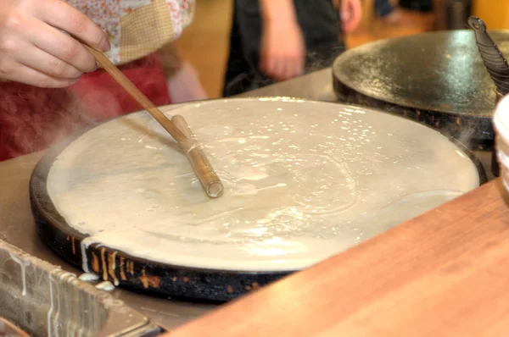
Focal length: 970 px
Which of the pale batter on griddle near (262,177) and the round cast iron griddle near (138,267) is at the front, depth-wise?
The round cast iron griddle
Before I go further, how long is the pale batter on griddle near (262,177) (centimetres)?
Approx. 38.8 cm
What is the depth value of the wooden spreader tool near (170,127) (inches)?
Approx. 37.7 in
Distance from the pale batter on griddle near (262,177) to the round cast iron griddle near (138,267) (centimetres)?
Approx. 18.0 cm
